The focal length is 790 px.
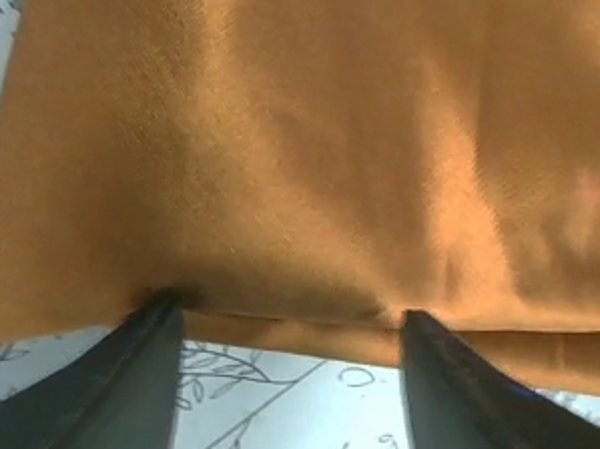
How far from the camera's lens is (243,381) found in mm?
178

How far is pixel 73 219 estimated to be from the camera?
0.439 ft

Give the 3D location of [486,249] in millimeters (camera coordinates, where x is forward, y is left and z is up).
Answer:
(178, -42, -6)

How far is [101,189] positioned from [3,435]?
5.8 cm

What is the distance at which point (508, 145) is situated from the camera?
0.173 metres

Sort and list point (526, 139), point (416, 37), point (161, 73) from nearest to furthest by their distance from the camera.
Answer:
point (161, 73) → point (416, 37) → point (526, 139)

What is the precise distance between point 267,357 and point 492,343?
59 millimetres

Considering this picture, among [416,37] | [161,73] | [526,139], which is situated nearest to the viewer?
[161,73]

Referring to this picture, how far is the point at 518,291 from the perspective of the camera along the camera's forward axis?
0.613 ft

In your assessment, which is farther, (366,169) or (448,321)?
(448,321)

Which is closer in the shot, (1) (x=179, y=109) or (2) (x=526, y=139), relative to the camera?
(1) (x=179, y=109)

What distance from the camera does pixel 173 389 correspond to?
0.141 meters

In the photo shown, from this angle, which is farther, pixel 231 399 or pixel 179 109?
pixel 231 399

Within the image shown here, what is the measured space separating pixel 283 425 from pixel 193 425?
0.024m

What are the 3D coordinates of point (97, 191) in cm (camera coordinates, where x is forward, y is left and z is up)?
(13.4, 3.4, 0.6)

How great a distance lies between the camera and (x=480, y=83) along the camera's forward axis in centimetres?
16.7

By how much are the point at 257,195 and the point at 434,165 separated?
0.043 meters

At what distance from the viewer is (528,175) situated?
0.179 m

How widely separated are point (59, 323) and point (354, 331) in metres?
0.065

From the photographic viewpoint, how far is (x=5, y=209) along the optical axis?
0.129 m

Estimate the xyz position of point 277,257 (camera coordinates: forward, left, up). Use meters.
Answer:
(0.150, 0.004, -0.006)

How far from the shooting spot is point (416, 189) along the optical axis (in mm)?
164
